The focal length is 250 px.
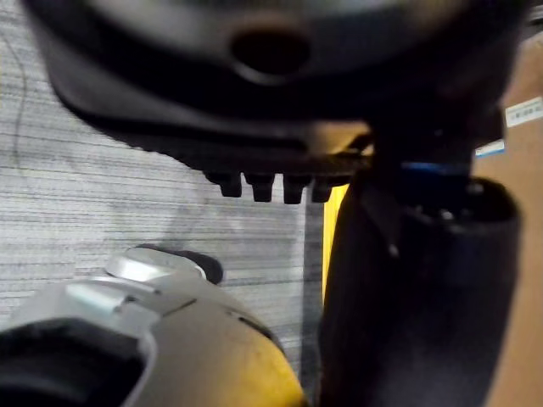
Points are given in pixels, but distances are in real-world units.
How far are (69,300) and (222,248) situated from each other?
538 mm

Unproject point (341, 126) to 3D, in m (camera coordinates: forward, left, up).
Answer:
(0.051, -0.012, 0.018)

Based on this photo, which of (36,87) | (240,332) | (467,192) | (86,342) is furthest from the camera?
(36,87)

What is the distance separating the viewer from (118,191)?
1.768 feet

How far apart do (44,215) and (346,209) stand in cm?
64.9

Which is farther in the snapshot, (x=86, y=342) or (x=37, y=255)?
(x=37, y=255)

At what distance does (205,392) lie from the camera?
0.242ft

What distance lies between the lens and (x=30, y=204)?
484 millimetres

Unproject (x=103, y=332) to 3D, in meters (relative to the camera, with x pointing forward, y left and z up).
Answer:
(0.085, 0.060, -0.039)

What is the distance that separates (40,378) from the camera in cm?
6.4

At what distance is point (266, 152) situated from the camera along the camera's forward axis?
6.3 centimetres

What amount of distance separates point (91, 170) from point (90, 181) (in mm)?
25

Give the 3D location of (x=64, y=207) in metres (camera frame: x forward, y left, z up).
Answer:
(0.506, 0.437, 0.020)

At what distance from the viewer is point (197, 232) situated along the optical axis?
1.970 ft

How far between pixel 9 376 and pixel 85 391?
19mm

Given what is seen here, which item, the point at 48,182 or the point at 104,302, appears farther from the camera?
the point at 48,182

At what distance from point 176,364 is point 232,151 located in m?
0.069

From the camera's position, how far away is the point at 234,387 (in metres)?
0.082

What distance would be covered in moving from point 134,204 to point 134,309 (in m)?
0.542

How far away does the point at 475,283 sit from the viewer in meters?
0.043

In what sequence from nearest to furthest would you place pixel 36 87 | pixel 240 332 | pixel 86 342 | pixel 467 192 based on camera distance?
1. pixel 467 192
2. pixel 86 342
3. pixel 240 332
4. pixel 36 87

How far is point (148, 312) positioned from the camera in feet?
0.329

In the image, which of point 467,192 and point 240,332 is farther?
point 240,332
